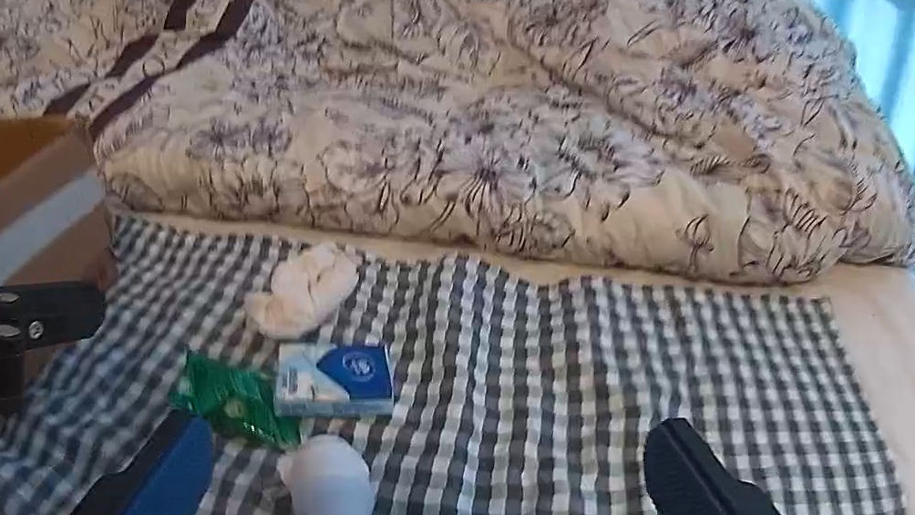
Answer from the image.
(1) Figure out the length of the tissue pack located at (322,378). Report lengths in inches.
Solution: Around 2.8 in
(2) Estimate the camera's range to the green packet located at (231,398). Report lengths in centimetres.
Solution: Around 31.1 cm
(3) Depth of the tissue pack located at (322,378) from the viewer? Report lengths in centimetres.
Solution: Around 32.9 cm
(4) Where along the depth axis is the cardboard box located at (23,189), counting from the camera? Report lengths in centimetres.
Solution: Around 30.4 cm
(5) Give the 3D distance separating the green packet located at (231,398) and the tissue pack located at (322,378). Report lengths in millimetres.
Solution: Around 57 mm
